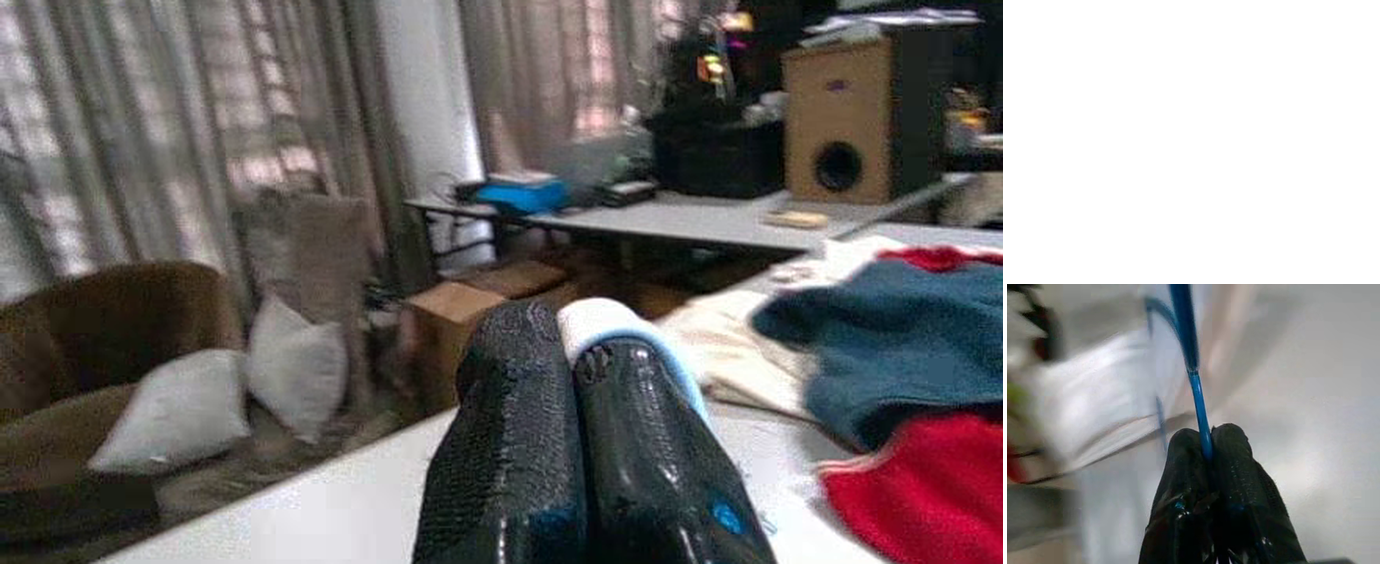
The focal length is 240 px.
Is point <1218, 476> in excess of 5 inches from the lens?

No.

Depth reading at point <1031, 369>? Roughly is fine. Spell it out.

Ten inches.

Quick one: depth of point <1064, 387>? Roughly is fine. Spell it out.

Ten inches.

